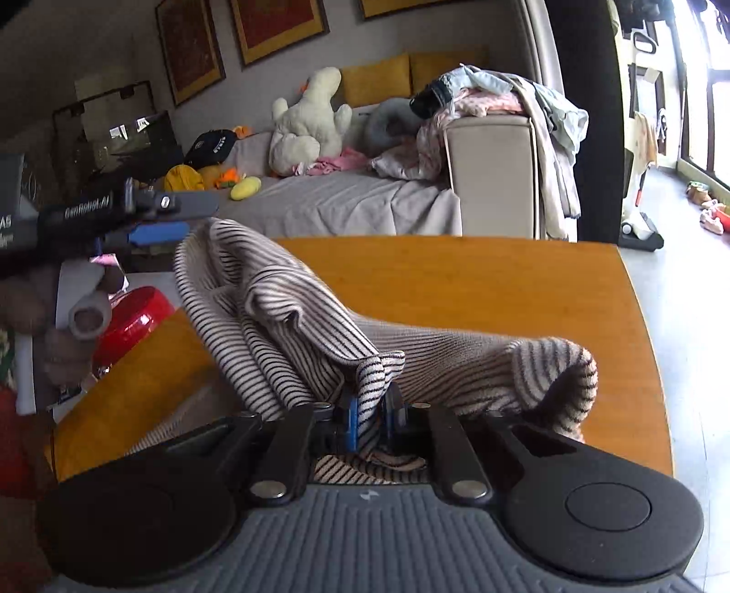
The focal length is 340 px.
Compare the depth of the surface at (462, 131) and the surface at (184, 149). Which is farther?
surface at (184, 149)
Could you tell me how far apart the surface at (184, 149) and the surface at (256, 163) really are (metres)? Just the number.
1.15
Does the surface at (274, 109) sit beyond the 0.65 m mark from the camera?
yes
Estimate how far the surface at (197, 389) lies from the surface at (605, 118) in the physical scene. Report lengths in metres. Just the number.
1.48
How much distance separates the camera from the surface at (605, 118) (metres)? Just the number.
0.91
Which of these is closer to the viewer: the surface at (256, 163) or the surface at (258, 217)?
surface at (258, 217)
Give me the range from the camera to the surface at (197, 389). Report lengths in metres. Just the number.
0.30
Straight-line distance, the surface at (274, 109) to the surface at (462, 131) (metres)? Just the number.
1.27
